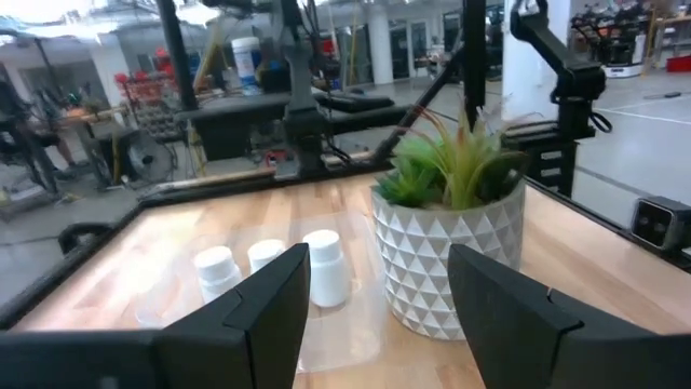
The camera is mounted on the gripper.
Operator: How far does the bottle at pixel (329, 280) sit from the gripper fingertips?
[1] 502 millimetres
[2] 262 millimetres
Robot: [2]
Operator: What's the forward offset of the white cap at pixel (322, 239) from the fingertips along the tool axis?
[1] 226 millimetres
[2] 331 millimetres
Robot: [1]
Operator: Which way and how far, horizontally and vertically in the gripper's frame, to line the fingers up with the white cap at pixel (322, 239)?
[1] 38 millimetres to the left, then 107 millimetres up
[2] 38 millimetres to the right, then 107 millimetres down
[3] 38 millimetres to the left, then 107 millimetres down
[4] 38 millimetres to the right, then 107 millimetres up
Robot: [3]
